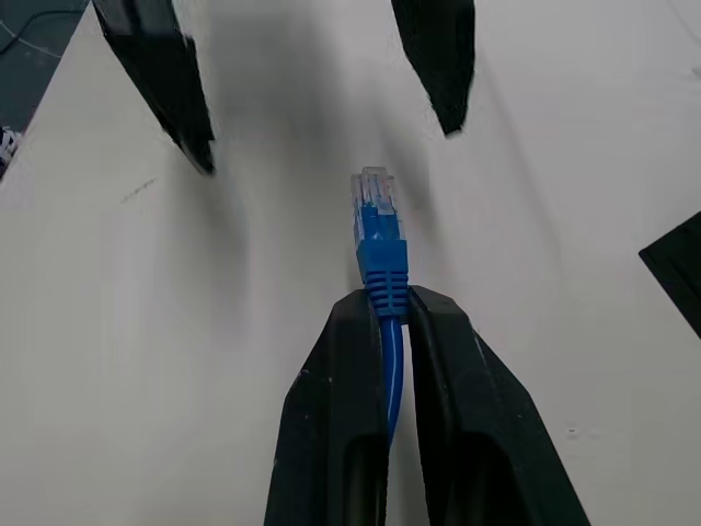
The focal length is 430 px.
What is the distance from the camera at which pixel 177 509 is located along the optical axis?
0.372 feet

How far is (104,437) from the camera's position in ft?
0.392

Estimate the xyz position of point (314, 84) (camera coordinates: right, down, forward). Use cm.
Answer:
(-1.4, -8.5, 20.6)

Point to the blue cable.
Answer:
(380,256)

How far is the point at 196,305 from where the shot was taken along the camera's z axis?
0.471 ft

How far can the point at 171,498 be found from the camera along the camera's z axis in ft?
0.376

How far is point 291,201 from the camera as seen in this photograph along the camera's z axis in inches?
6.71

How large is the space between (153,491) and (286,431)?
3.07 inches

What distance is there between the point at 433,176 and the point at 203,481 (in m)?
0.144

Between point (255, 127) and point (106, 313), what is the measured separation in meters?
0.097

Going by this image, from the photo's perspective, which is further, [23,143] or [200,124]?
[23,143]

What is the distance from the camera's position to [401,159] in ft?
0.629

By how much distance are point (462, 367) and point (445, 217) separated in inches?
4.74

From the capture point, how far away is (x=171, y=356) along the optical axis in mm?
133

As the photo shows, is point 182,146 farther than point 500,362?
Yes

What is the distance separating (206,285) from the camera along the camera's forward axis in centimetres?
14.8

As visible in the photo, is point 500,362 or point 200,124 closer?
point 500,362

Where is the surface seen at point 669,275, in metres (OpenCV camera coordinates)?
(0.136, 0.005, 0.179)
